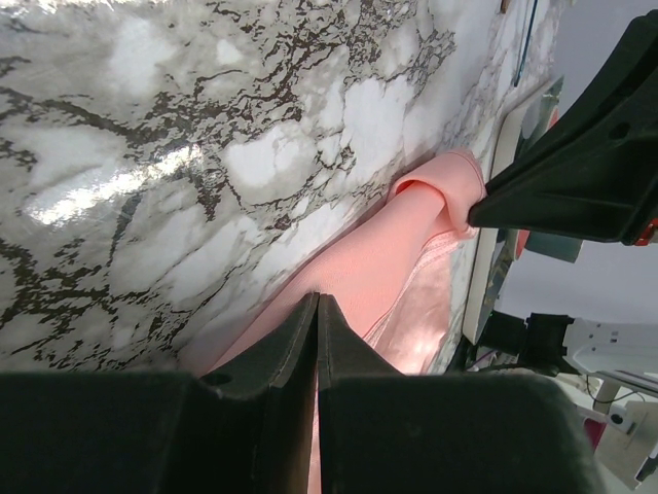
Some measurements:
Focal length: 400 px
<question>From fingertips to the napkin @ [391, 268], what's the distance, in cm? Just the number.</question>
<answer>5.7</answer>
